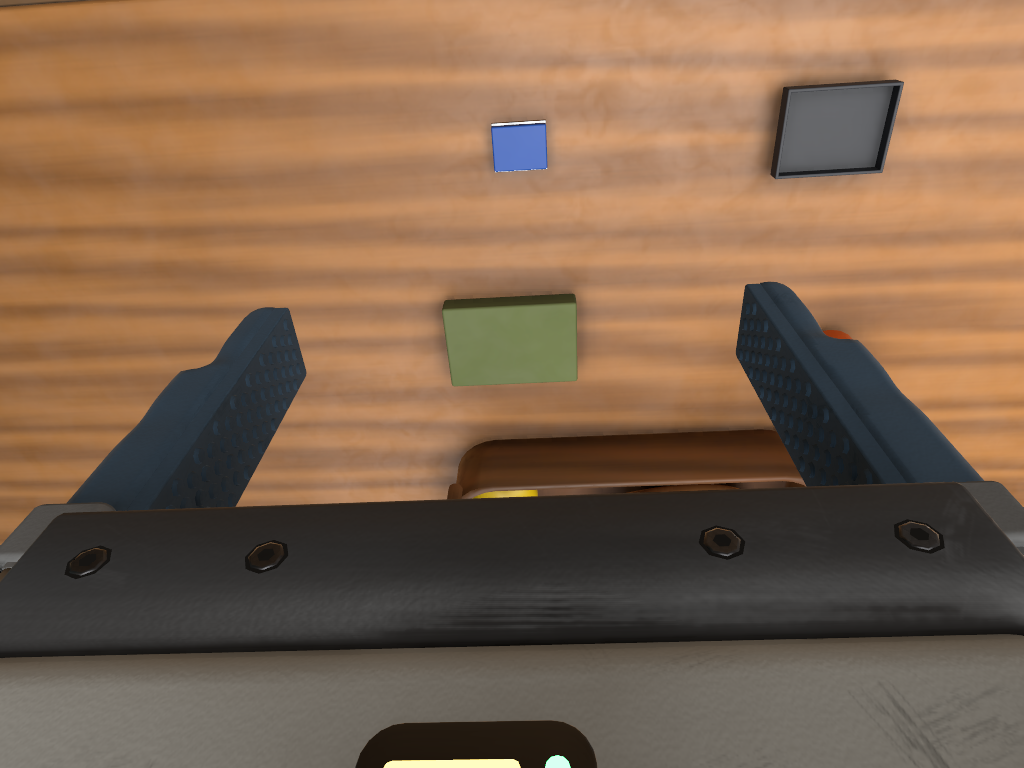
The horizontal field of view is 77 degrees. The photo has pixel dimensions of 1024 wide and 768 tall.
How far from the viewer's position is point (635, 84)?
57.4cm

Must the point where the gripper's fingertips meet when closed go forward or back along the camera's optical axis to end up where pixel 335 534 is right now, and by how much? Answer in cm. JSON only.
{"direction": "back", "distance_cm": 8.8}

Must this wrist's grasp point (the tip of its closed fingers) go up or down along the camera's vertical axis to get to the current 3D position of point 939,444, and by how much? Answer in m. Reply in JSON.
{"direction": "down", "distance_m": 0.023}

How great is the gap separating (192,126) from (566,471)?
508 mm

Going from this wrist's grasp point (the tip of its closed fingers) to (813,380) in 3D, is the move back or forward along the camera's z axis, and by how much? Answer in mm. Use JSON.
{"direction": "back", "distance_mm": 45}

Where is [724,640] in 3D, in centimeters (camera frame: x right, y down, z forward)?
(2.1, 2.5, 6.3)

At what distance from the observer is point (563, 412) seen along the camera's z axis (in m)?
0.768

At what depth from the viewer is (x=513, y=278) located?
0.676 meters

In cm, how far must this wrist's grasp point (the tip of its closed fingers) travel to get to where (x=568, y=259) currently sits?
51.7

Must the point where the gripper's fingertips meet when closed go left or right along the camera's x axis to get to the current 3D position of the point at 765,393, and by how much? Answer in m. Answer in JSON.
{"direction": "right", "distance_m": 0.055}

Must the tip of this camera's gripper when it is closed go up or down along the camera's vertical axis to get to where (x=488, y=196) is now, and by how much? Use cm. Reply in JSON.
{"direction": "up", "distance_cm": 16.9}

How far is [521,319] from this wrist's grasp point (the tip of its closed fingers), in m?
0.513

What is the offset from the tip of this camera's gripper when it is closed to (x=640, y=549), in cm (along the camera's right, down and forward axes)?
(1.3, 3.1, -9.3)

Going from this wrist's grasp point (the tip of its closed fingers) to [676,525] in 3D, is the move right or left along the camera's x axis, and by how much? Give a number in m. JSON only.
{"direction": "right", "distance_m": 0.018}

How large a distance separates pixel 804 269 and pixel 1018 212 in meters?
0.201

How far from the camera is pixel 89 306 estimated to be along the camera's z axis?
703mm

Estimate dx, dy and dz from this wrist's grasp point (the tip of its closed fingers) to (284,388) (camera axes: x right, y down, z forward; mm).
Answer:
(-55, 15, -9)

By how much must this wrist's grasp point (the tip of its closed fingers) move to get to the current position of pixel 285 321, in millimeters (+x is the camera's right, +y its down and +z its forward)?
(-56, -2, -6)

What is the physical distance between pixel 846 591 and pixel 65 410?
0.916m

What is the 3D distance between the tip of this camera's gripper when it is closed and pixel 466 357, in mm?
538
